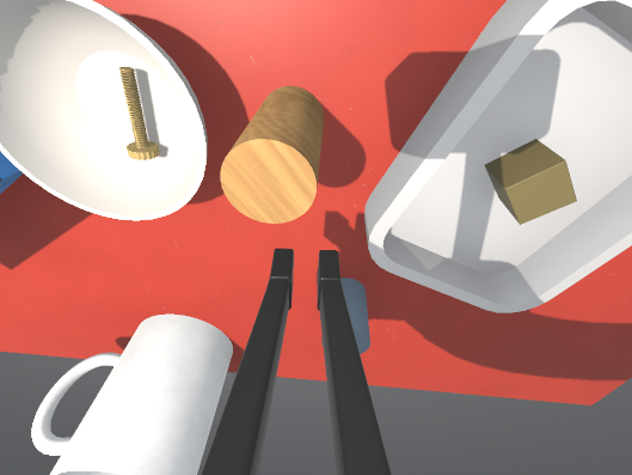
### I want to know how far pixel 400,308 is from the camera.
9.5 in

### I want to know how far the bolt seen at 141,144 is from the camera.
5.9 in

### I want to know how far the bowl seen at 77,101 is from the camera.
5.8 in

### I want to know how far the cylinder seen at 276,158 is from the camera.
3.7 in

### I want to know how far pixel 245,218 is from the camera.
7.6 in

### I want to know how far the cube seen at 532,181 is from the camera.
5.3 in

